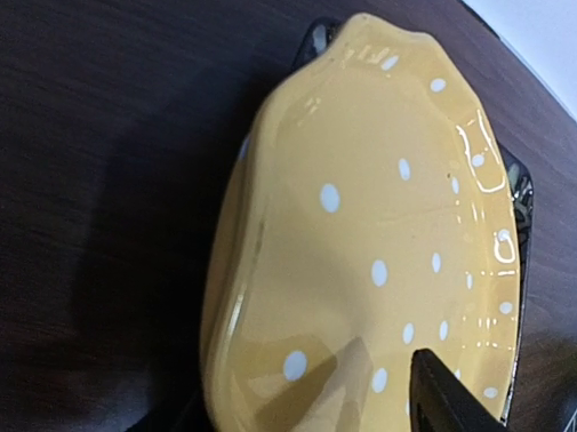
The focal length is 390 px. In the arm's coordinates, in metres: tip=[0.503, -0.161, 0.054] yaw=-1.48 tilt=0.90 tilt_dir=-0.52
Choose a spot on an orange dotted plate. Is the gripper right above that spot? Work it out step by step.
Orange dotted plate: at (366, 249)
Going straight down, the gripper lands at: (284, 357)
Gap right in the picture ~ 0.037 m
Gap up in the picture ~ 0.036 m
Picture right, in the arm's axes = (cos(yaw), sin(yaw)) = (cos(-1.48), sin(-1.48)) = (0.091, -0.996)
Picture up, in the arm's axes = (-sin(yaw), cos(yaw)) = (0.996, 0.091)
Move = gap right * picture right + gap up * picture up = 0.037 * (0.091, -0.996) + 0.036 * (0.996, 0.091) = (0.039, -0.034) m
Target = tip + move = (0.503, -0.161) + (0.039, -0.034) = (0.542, -0.195) m
Length of the move = sqrt(0.039**2 + (-0.034)**2) = 0.052 m
Lined up (within 0.02 m)? 0.052 >= 0.02, so no
